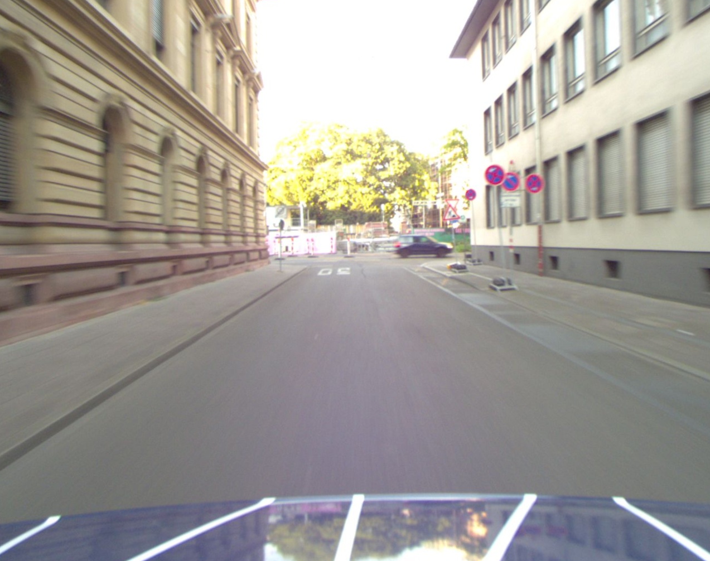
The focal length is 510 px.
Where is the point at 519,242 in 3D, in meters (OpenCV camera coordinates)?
(6.27, -1.47, 19.16)

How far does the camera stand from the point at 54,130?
28.7 ft

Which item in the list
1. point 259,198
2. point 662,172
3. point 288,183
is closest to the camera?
point 662,172

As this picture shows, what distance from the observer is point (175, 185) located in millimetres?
14890

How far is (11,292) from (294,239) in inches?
1641

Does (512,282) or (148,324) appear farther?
(512,282)

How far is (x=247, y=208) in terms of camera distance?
2487cm

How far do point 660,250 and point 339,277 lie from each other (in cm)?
1300

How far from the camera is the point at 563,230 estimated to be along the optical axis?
15097 millimetres

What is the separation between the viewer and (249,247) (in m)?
24.6

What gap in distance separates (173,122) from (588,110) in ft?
37.7

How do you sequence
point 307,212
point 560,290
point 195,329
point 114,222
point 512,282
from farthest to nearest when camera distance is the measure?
point 307,212 > point 512,282 > point 560,290 > point 114,222 > point 195,329

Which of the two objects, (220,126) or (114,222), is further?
(220,126)

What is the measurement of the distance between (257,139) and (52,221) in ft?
66.9

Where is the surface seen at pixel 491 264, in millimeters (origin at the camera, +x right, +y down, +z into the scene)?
(6316, -798, 23374)

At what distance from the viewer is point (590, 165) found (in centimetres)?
1308

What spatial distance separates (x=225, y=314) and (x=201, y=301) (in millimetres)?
2151

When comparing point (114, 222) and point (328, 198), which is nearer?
point (114, 222)

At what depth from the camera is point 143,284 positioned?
472 inches

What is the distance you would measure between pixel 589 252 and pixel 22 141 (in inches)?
510

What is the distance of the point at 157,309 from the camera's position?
38.2 ft

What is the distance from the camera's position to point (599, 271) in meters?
13.0

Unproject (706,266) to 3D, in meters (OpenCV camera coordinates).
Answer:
(6.30, -0.27, 9.02)
